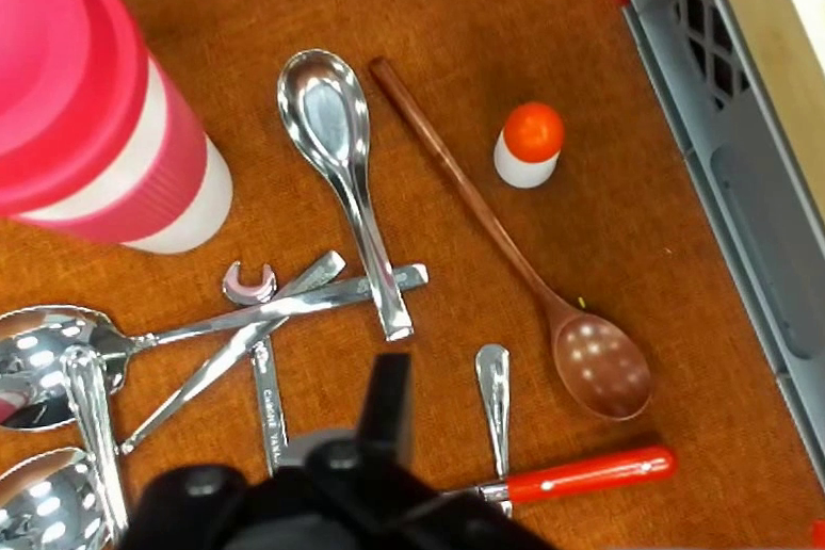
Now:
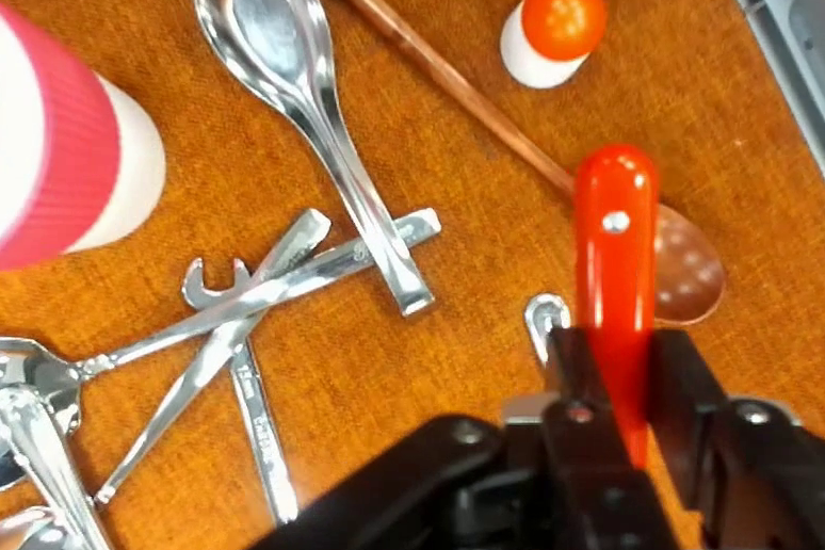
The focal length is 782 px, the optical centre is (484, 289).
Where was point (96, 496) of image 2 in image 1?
[121, 447]
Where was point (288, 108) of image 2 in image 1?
[329, 174]
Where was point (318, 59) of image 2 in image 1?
[357, 141]
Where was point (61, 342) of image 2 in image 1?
[123, 322]
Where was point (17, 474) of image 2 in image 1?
[67, 416]
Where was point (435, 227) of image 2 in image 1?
[424, 278]
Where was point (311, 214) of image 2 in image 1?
[331, 255]
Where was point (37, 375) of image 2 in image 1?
[100, 343]
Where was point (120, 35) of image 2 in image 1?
[220, 107]
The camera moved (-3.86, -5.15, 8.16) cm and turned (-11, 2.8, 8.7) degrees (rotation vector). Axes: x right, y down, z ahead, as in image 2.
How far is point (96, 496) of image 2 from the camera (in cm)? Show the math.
In image 1: (121, 447)
Lens distortion: small
Corrected for the turn = (121, 447) rotated by (11, -2.8, -8.7) degrees = (101, 353)
Disparity in y = 353 − 496 = -143 px
Pixels from centre = 353 − 289 = 64 px
Depth = (focal length × move down − pixels from centre × move ahead) ÷ disparity = (782 × (-5.15) − 64 × 8.16) ÷ (-143) = (-4027.3 − 522.24) ÷ (-143) = -4549.54 ÷ (-143) = 31.8 cm
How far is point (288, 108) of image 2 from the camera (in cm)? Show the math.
In image 1: (329, 174)
Lens distortion: small
Corrected for the turn = (329, 174) rotated by (11, -2.8, -8.7) degrees = (252, 42)
Disparity in y = 42 − 108 = -66 px
Pixels from centre = 42 − 289 = -247 px
Depth = (focal length × move down − pixels from centre × move ahead) ÷ disparity = (782 × (-5.15) − (-247) × 8.16) ÷ (-66) = (-4027.3 − (-2015.52)) ÷ (-66) = -2011.78 ÷ (-66) = 30.5 cm
